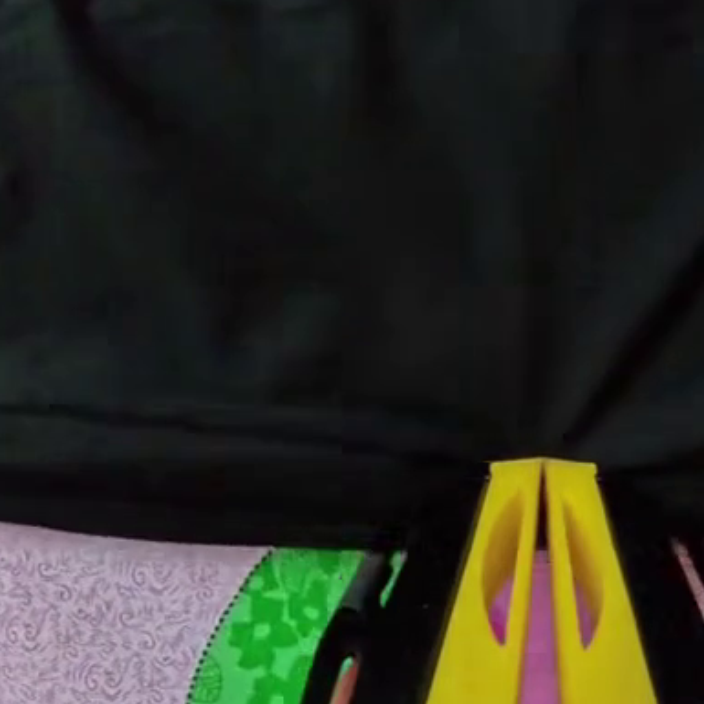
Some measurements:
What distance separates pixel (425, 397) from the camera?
0.191 m

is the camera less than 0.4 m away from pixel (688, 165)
yes

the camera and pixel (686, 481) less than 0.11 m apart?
no

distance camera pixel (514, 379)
0.186 m

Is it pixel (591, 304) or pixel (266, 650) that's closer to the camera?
pixel (591, 304)

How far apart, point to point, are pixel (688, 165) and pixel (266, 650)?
0.274 m

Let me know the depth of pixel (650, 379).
0.179 m

